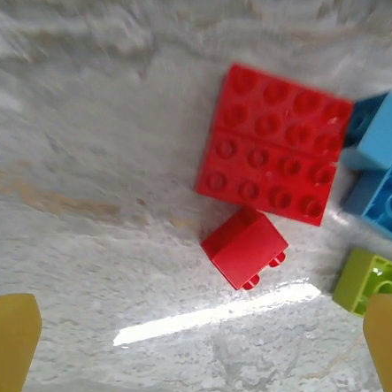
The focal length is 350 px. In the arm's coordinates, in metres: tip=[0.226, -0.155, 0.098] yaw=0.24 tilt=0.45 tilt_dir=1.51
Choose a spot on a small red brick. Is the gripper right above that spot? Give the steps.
Small red brick: at (244, 248)
Spot straight below the gripper: (177, 249)
Offset right in the image ~ 0.028 m
Offset up in the image ~ 0.005 m
Image right, in the arm's axes = (cos(yaw), sin(yaw)) = (cos(0.24), sin(0.24)) = (0.971, 0.238)
Image up, in the arm's axes = (-sin(yaw), cos(yaw)) = (-0.238, 0.971)
Move = offset right * image right + offset up * image up = 0.028 * (0.971, 0.238) + 0.005 * (-0.238, 0.971) = (0.026, 0.012) m
Goal = tip + move = (0.226, -0.155) + (0.026, 0.012) = (0.252, -0.143) m
Distance to move = sqrt(0.026**2 + 0.012**2) = 0.029 m
Lined up (within 0.02 m)? 0.029 >= 0.02, so no
